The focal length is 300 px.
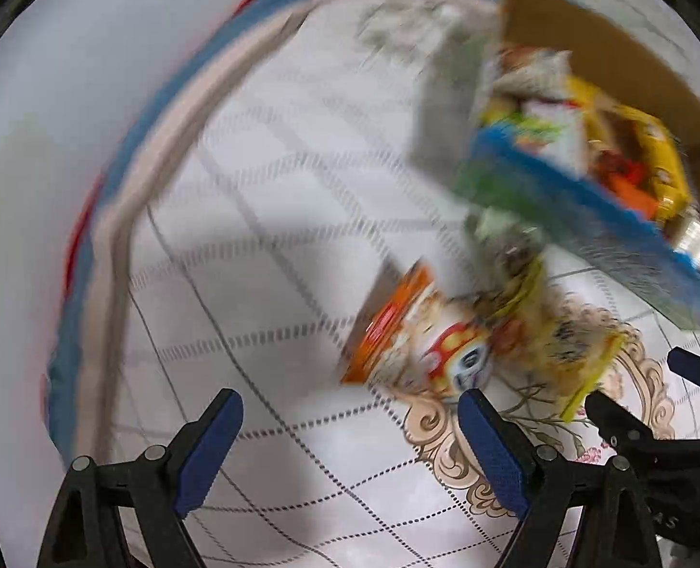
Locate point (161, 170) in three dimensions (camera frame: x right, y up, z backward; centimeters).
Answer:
(-13.6, 8.5, -17.2)

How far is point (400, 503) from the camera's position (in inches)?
6.07

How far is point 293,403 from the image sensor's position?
0.503 ft

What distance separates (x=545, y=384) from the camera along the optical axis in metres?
0.179

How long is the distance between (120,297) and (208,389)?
0.097 metres

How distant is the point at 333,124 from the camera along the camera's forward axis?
188mm

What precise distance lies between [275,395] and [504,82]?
0.319m

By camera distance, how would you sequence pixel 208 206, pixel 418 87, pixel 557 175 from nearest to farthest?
pixel 557 175 → pixel 208 206 → pixel 418 87

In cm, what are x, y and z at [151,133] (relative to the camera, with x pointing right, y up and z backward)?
(-16.3, 12.9, -18.1)

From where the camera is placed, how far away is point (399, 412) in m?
0.163

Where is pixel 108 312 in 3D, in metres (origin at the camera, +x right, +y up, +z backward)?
(-0.178, -0.017, -0.163)

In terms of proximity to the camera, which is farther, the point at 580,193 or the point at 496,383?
the point at 496,383

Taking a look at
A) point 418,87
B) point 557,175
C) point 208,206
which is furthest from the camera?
point 418,87

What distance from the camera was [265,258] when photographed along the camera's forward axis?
16.4 cm

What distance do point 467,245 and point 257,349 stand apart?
151 millimetres

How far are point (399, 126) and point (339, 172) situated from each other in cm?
6.5

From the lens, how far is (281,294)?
162mm

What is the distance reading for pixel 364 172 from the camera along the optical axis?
7.19 inches

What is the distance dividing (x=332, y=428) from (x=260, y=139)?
191mm

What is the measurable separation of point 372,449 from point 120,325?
0.193m

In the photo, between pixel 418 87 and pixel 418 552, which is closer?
pixel 418 552

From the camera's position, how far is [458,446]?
0.546ft

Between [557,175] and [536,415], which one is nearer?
[557,175]
